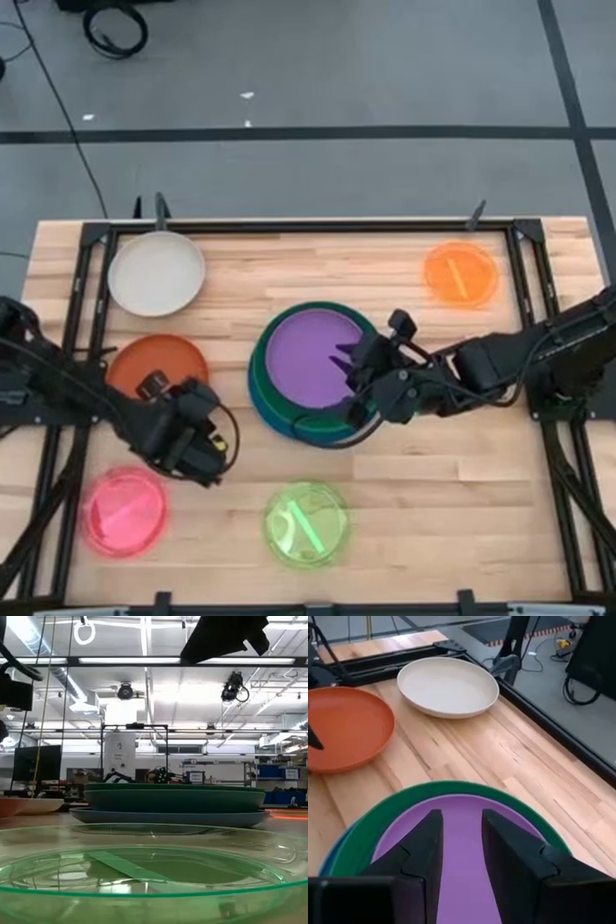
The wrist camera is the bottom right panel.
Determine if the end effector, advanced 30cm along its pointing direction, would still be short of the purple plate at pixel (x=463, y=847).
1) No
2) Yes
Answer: 1
